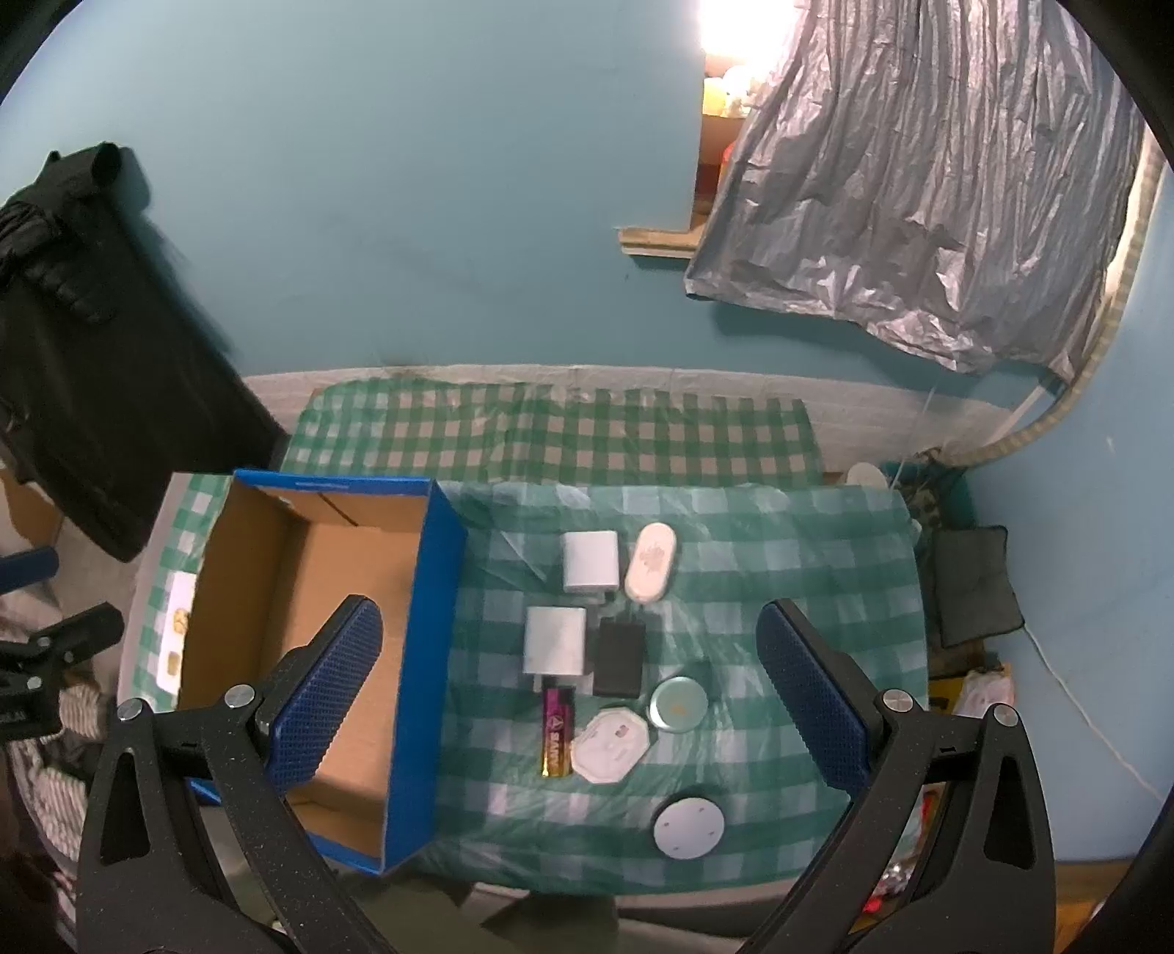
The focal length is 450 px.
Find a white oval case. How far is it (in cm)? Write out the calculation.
Location: (650, 563)
Opposite edges: (640, 604), (663, 523)
Span in the image = sqrt((663 - 640)^2 + (604 - 523)^2) = 84 px
True span: about 7.5 cm
Depth = focal length * true span / span in the image = 450 * 7.5 / 84 = 40.2 cm
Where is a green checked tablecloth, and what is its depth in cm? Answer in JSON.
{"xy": [793, 557], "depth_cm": 39.6}
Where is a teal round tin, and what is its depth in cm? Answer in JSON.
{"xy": [678, 704], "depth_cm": 29.2}
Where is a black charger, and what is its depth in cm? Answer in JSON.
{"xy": [618, 657], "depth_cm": 33.2}
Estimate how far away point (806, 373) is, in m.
0.823
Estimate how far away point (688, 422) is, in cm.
87.4
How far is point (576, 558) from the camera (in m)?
0.389
